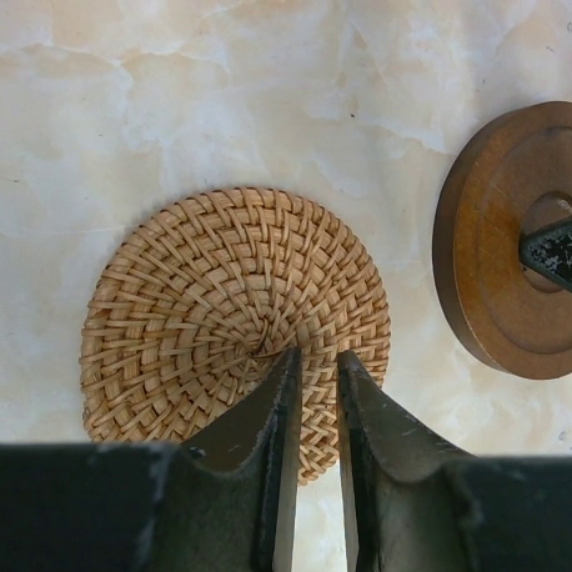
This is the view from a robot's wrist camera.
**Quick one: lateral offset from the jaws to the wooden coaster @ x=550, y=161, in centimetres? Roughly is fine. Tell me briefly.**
Taken left-right from the claw, the wooden coaster @ x=550, y=161 is located 9 cm right.

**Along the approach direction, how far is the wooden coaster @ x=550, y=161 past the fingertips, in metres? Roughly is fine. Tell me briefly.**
The along-axis distance from the fingertips to the wooden coaster @ x=550, y=161 works out to 0.08 m.

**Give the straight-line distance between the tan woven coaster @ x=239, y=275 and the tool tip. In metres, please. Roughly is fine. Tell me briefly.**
The tan woven coaster @ x=239, y=275 sits 0.04 m from the gripper's fingertips.

